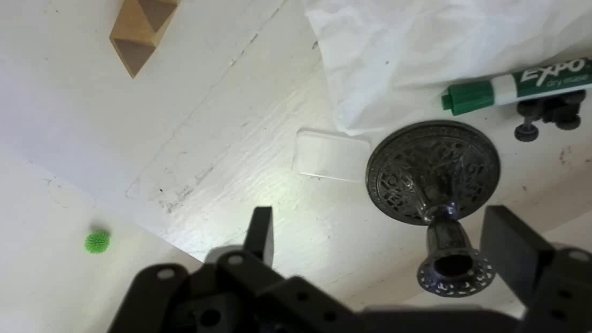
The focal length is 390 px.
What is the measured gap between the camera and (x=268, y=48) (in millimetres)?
241

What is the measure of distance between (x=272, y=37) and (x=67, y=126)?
0.173 metres

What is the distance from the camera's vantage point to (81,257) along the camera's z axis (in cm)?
79.0

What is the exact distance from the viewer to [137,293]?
0.331 feet

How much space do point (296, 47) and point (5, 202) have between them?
2.325 ft

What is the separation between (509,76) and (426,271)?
12.2 centimetres

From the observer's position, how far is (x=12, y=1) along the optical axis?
0.239 metres

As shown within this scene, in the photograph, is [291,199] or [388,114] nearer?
[388,114]

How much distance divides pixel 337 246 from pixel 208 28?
20.8 cm

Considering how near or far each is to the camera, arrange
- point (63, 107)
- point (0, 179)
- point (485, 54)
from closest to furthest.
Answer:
point (485, 54)
point (63, 107)
point (0, 179)

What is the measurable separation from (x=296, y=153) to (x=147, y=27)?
126 mm

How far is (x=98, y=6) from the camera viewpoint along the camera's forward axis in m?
0.236

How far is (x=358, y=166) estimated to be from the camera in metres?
0.289

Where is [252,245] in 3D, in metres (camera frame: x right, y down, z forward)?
(-0.014, 0.025, 0.127)

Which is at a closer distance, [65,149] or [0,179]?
[65,149]

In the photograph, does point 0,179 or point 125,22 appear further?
point 0,179

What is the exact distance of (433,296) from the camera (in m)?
0.351

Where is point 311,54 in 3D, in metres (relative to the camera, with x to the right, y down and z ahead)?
(0.010, -0.069, 0.241)

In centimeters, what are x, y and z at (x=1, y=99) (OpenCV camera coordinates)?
(-20.9, -4.8, 28.5)

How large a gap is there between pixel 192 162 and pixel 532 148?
24.5 centimetres

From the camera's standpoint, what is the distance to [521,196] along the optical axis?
0.288 metres

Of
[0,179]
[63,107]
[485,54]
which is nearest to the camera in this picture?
[485,54]

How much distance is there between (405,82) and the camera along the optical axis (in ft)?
0.769
